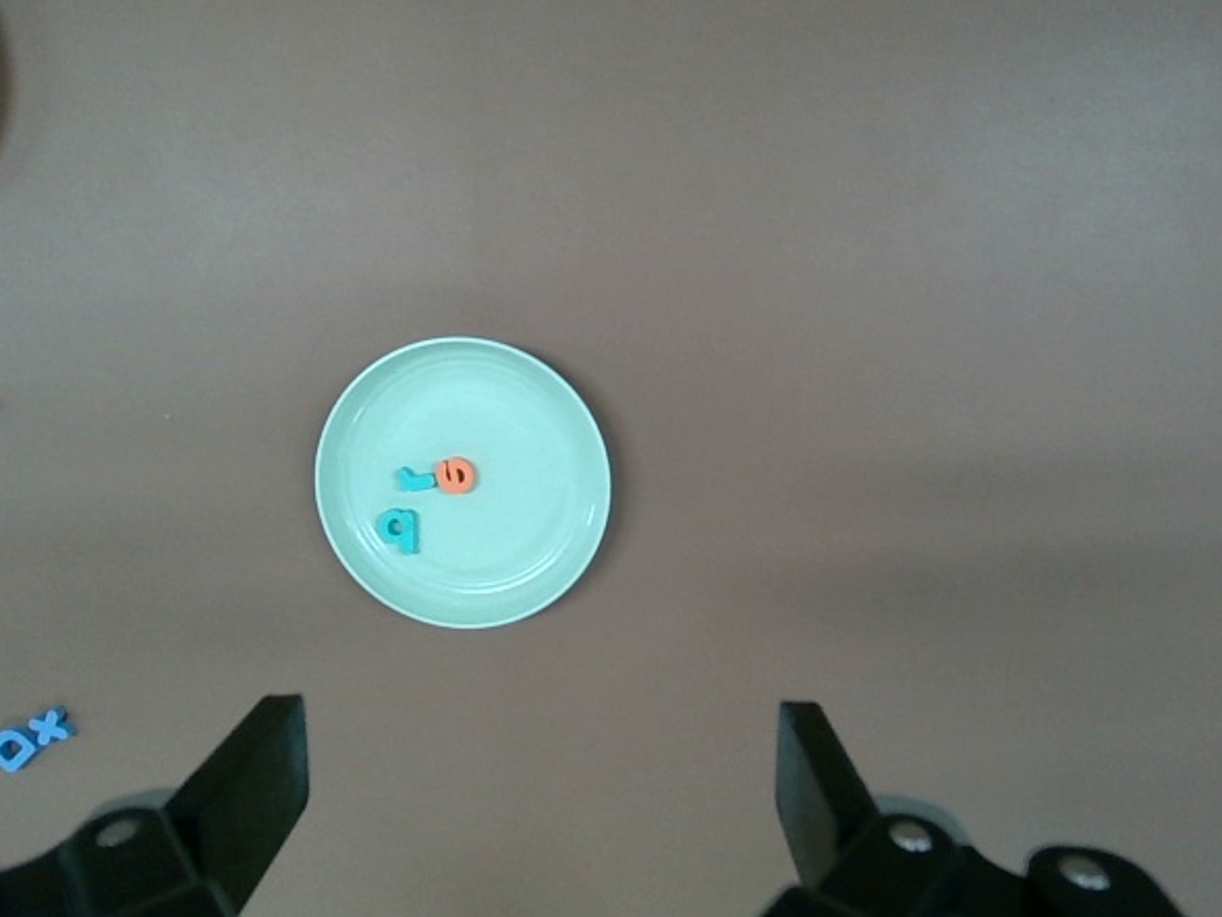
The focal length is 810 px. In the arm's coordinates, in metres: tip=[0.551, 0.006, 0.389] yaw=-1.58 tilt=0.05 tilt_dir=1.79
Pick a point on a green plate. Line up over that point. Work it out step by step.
Green plate: pixel (536, 426)
Spot straight below the gripper: (605, 447)
Offset right in the image ≈ -0.048 m
Offset up in the image ≈ 0.012 m
Image right, in the arm's axes = (cos(yaw), sin(yaw)) = (cos(-1.58), sin(-1.58)) = (-0.009, -1.000)
Image up, in the arm's axes = (-sin(yaw), cos(yaw)) = (1.000, -0.009)
Move = offset right × image right + offset up × image up = -0.048 × (-0.009, -1.000) + 0.012 × (1.000, -0.009) = (0.012, 0.048) m
Goal = tip + move = (0.551, 0.006) + (0.012, 0.048) = (0.563, 0.054) m
Length of the move = √(0.012² + 0.048²) = 0.049 m
Lined up before moving (within 0.02 m)? 0.049 ≥ 0.02, so no
